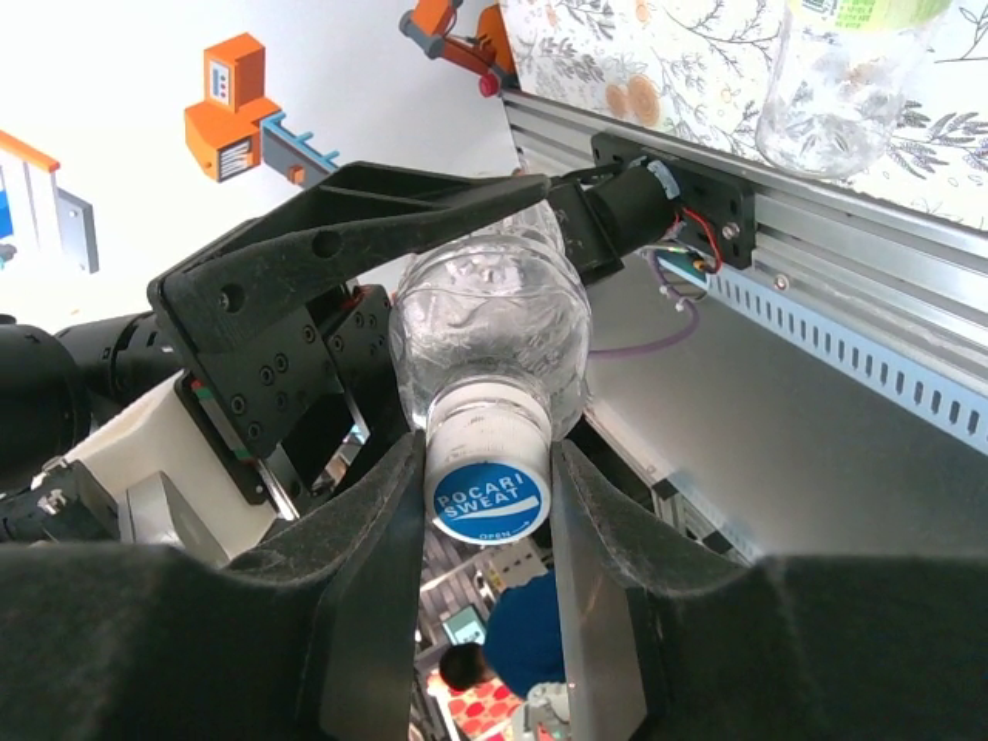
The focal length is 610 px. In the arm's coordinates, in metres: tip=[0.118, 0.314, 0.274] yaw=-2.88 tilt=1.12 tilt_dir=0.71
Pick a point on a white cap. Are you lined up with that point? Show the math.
White cap: at (488, 433)
Spot straight below the gripper: (549, 414)
Error right in the image ≈ 0.000 m
Error up in the image ≈ 0.019 m (measured parallel to the ground, though from here the point appears below the landing spot)
Image right, in the arm's axes = (cos(yaw), sin(yaw)) = (cos(-2.88), sin(-2.88)) = (-0.966, -0.259)
Image up, in the arm's axes = (-sin(yaw), cos(yaw)) = (0.259, -0.966)
Move = error right · image right + error up · image up = 0.000 · (-0.966, -0.259) + 0.019 · (0.259, -0.966) = (0.005, -0.018) m
Target = tip + move = (0.118, 0.314) + (0.005, -0.018) = (0.123, 0.296) m
Distance to move = √(0.005² + (-0.018)²) = 0.019 m
Lined up (within 0.02 m)? 0.019 < 0.02, so yes
